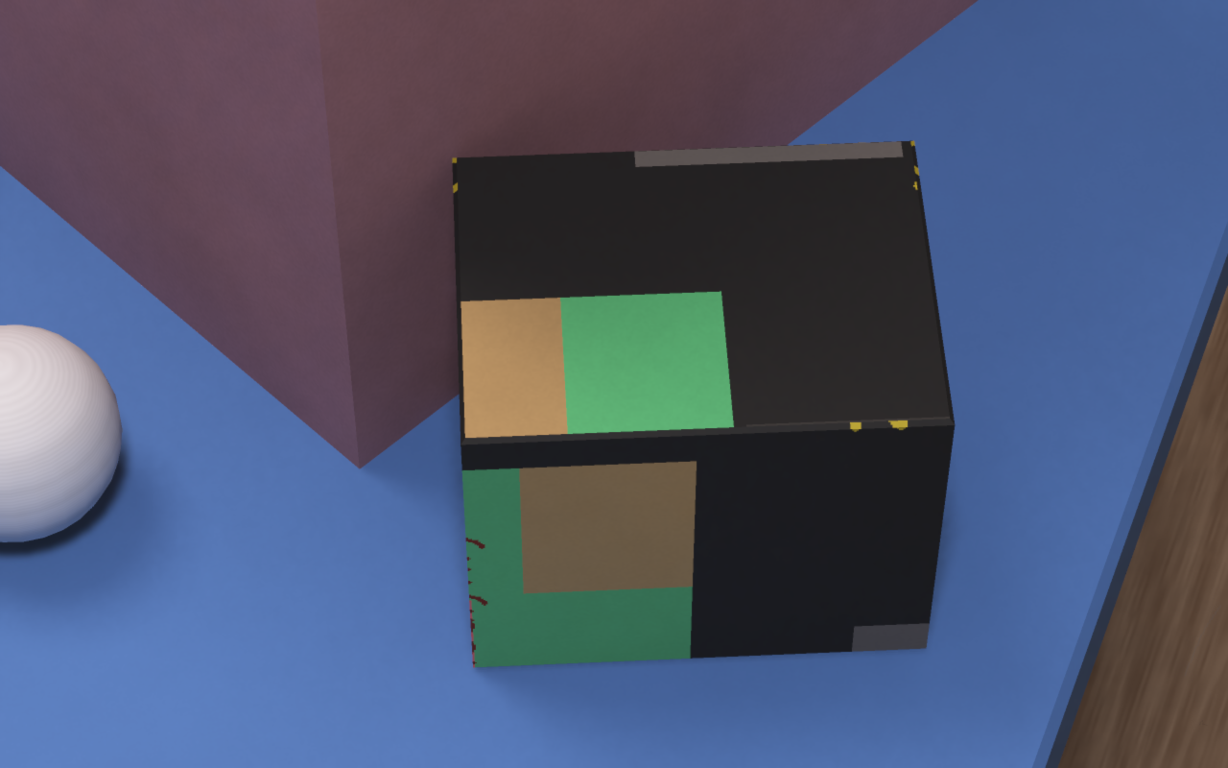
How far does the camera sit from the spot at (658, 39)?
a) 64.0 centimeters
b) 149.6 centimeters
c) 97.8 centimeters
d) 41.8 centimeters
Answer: a)
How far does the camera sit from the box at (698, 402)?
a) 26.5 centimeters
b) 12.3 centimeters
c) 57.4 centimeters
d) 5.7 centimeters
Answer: c)
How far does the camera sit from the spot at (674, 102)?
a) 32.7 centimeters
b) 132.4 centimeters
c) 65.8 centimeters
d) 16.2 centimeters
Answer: c)
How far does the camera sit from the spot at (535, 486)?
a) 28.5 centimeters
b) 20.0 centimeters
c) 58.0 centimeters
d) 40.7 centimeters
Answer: c)
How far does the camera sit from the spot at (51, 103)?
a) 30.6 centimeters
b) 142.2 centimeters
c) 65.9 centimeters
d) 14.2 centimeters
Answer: c)
